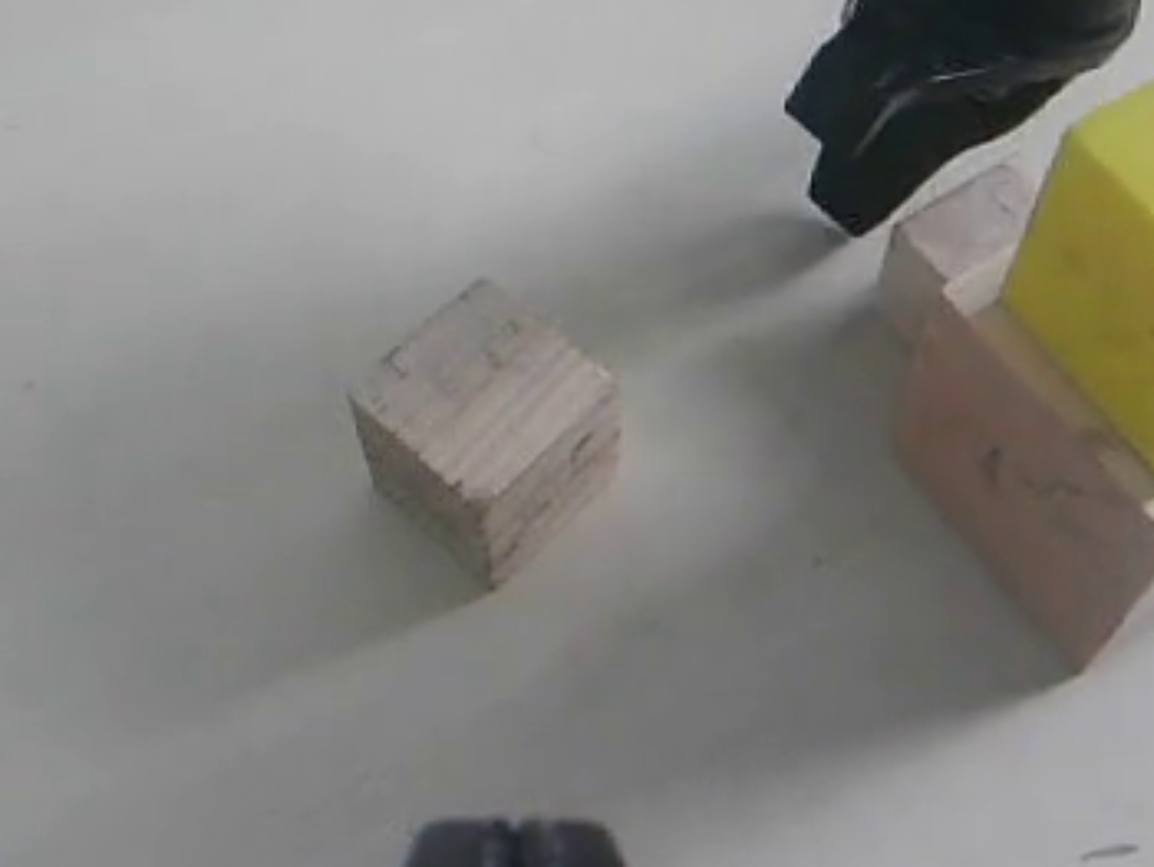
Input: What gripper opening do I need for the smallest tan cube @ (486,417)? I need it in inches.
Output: 2.5 inches.
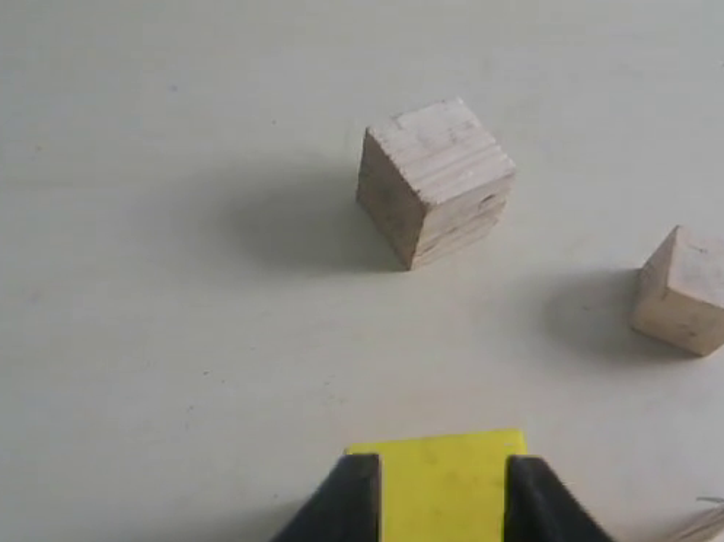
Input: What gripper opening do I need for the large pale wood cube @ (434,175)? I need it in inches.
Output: 2.7 inches.
